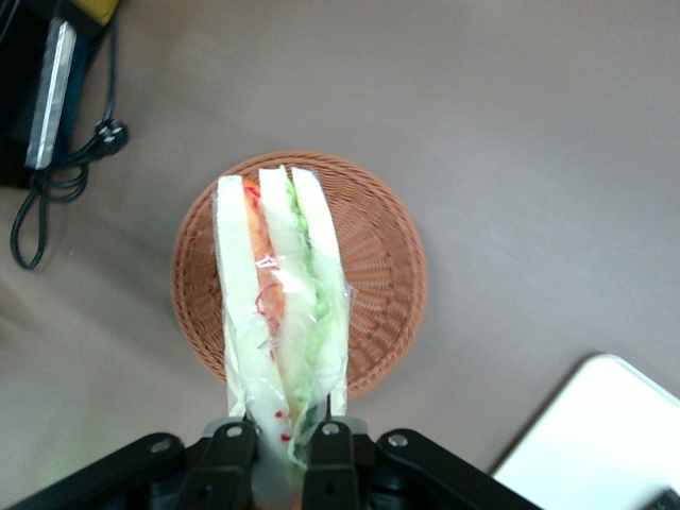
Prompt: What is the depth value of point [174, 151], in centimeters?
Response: That's 52.1 centimeters.

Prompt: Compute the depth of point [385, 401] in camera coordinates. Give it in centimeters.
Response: I'd estimate 52.5 centimeters.

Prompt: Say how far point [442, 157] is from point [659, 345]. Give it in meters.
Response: Roughly 0.348 meters.

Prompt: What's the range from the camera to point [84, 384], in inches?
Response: Roughly 21.7 inches.

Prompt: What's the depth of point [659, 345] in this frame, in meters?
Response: 0.497 meters.

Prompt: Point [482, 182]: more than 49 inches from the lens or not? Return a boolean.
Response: false

